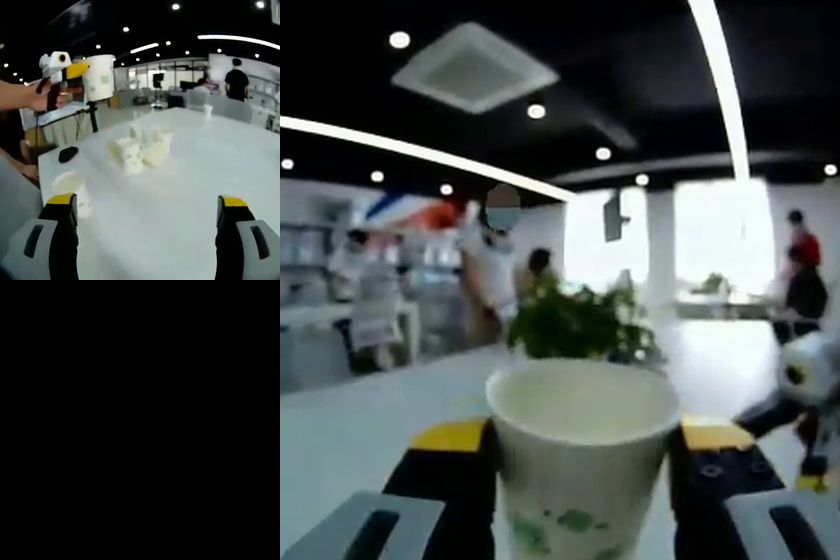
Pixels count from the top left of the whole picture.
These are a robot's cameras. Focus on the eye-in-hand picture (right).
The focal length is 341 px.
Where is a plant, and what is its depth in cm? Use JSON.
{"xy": [579, 323], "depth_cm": 77.6}
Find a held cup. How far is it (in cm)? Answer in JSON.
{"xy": [579, 471], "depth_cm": 8.1}
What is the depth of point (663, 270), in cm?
537.8
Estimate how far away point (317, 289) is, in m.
3.73
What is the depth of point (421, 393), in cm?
82.4
